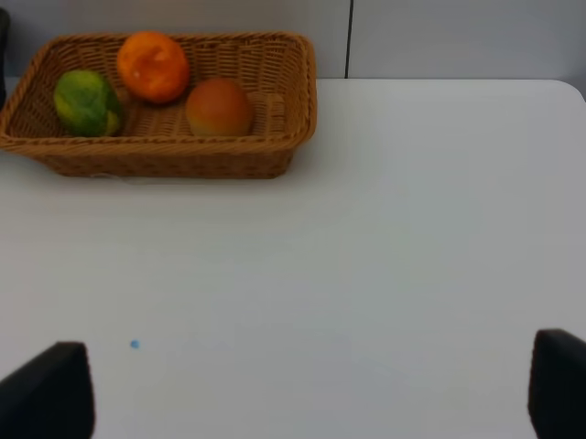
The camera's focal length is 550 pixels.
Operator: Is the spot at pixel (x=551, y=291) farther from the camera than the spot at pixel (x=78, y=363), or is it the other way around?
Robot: The spot at pixel (x=551, y=291)
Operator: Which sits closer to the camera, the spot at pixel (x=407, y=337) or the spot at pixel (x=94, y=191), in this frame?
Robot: The spot at pixel (x=407, y=337)
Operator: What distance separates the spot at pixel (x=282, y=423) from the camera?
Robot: 383 mm
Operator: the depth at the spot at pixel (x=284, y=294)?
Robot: 459 mm
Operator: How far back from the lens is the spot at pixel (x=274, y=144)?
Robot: 490 mm
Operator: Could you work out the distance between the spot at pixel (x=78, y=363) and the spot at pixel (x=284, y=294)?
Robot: 349 mm
